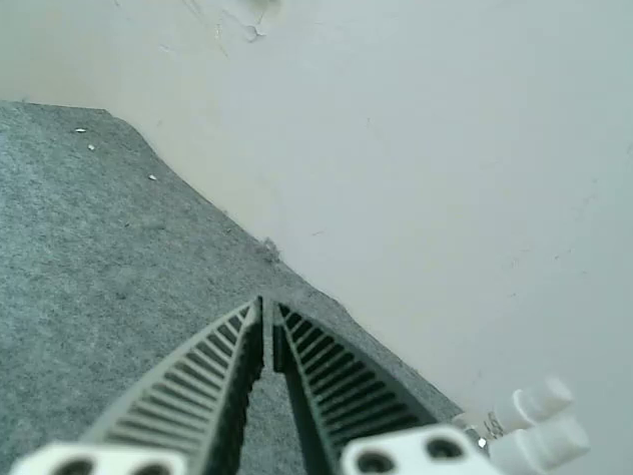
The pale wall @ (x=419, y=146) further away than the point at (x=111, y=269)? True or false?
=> true
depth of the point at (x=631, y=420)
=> about 45.1 cm
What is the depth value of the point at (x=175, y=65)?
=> about 55.2 cm
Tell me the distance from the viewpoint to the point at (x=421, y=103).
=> about 46.4 cm
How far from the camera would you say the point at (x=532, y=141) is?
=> about 43.8 cm
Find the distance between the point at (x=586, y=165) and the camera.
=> about 42.6 cm
